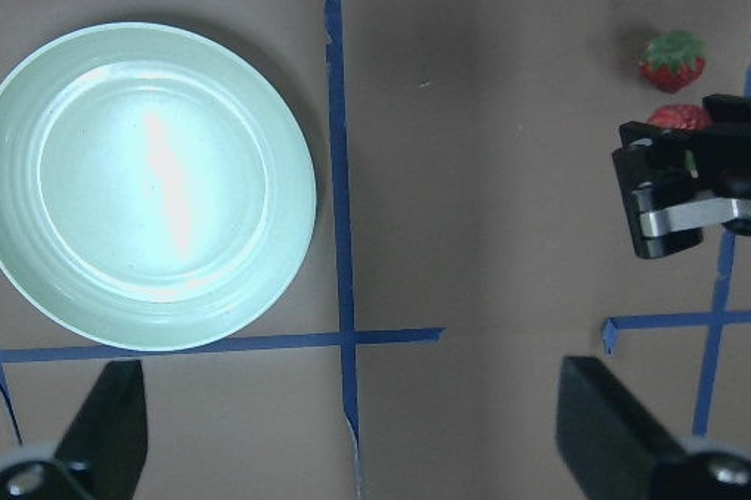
**Please determine how far apart the strawberry at x=675, y=62 and the plate at x=143, y=179 are. (in inches) Roughly is fine.**
12

**Planning a pinch grasp: is the strawberry at x=675, y=62 narrower than the 0.69 inches finger gap? (yes/no)**
no

**Say the depth of the strawberry at x=675, y=62. (in inches) Roughly is fine.**
14

